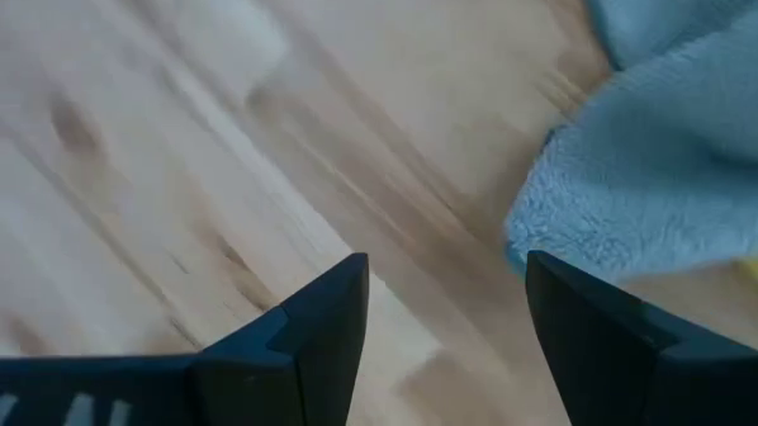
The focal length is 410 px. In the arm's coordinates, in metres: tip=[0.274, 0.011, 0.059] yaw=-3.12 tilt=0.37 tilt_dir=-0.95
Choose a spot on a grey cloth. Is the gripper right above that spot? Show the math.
Grey cloth: pixel (666, 190)
Spot straight below the gripper: (471, 233)
Error right in the picture ≈ 0.073 m
Error up in the picture ≈ 0.019 m
Picture right, in the arm's axes = (cos(yaw), sin(yaw)) = (cos(-3.12), sin(-3.12)) = (-1.000, -0.022)
Picture up, in the arm's axes = (-sin(yaw), cos(yaw)) = (0.022, -1.000)
Move = error right * picture right + error up * picture up = 0.073 * (-1.000, -0.022) + 0.019 * (0.022, -1.000) = (-0.073, -0.021) m
Goal = tip + move = (0.274, 0.011) + (-0.073, -0.021) = (0.201, -0.010) m
Length of the move = sqrt((-0.073)^2 + (-0.021)^2) = 0.076 m
Lined up (within 0.02 m)? 0.076 >= 0.02, so no
